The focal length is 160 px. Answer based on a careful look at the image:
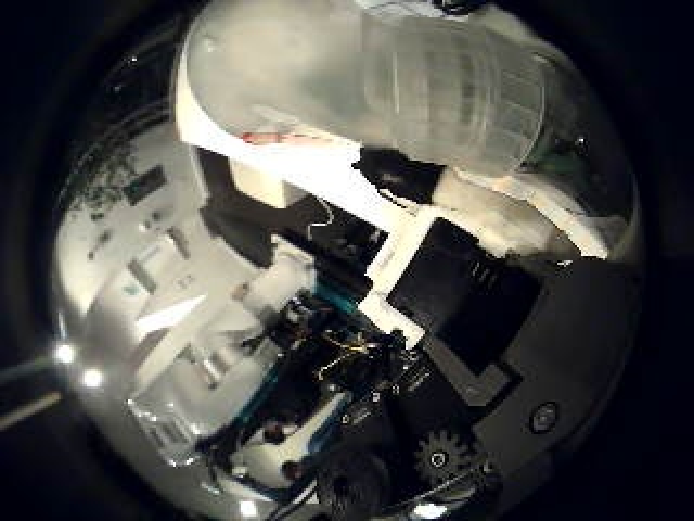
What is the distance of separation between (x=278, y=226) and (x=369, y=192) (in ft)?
5.534

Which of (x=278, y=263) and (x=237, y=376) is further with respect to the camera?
(x=278, y=263)

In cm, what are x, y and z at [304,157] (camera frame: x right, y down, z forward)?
(-7.6, -19.5, 28.9)

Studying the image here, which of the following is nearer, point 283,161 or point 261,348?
point 283,161

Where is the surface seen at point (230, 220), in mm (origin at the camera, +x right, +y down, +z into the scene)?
(-1896, -615, 2414)

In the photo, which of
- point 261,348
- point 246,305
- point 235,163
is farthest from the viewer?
point 235,163

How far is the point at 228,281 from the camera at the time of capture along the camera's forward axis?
106.11 inches

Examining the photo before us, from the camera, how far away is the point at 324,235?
143.7 cm

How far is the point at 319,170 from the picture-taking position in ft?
0.958

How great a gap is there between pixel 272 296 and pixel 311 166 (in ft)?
0.941

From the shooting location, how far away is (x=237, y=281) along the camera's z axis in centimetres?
272.5

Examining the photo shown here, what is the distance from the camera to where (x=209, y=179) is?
2.087 meters

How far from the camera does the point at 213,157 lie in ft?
5.570

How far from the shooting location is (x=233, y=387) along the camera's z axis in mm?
202

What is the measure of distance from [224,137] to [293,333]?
2.244 feet

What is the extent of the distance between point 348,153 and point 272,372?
728 mm

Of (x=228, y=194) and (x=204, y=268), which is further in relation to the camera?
(x=204, y=268)

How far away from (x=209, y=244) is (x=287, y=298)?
401.4 cm

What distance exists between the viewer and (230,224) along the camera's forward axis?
250.5 cm

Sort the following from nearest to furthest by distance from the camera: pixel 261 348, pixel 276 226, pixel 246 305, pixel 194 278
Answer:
1. pixel 246 305
2. pixel 261 348
3. pixel 276 226
4. pixel 194 278

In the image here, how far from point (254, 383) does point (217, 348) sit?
94 millimetres

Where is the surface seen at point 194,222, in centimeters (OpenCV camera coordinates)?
(-314.0, -72.2, 265.7)

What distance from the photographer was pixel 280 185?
824 mm
